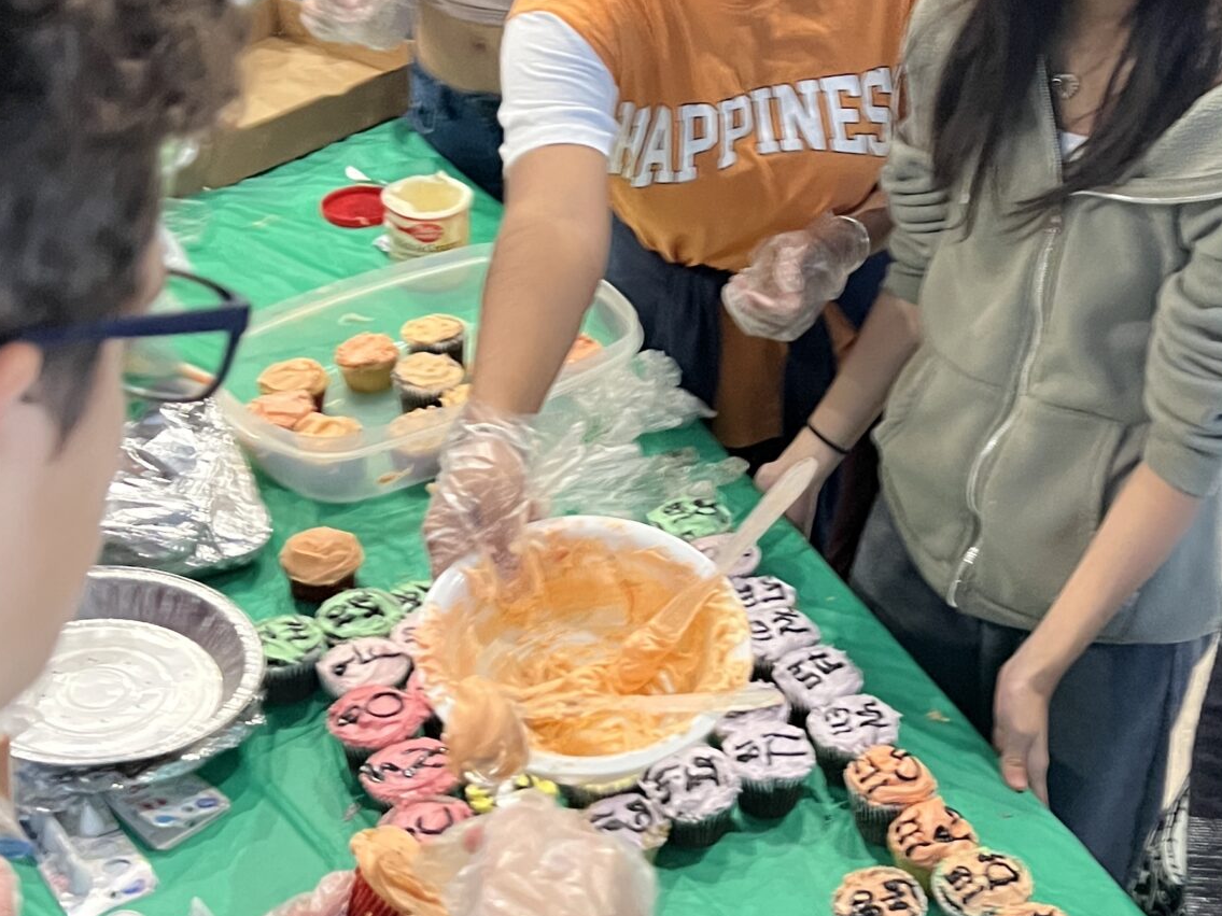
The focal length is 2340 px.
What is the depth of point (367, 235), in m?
2.104
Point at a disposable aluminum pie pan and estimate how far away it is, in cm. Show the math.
Pixel: (139, 676)
Endpoints: (12, 743), (247, 619)
Size in pixels = √((247 − 12)² + (743 − 619)²) = 266 px
True size ≈ 17.1 cm
Distance from the camera = focal length × true size ÷ size in pixels = 2340 × 17.1 ÷ 266 = 150.4 cm
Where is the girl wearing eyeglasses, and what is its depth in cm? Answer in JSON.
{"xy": [1084, 238], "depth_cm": 155.0}
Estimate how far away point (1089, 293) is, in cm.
156.0
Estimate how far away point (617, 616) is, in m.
1.569
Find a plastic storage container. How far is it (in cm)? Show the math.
Pixel: (384, 409)
Endpoints: (225, 414), (616, 287)
Size in pixels = √((616 − 225)² + (414 − 287)²) = 411 px
True size ≈ 33.5 cm
Distance from the camera = focal length × true size ÷ size in pixels = 2340 × 33.5 ÷ 411 = 190.7 cm
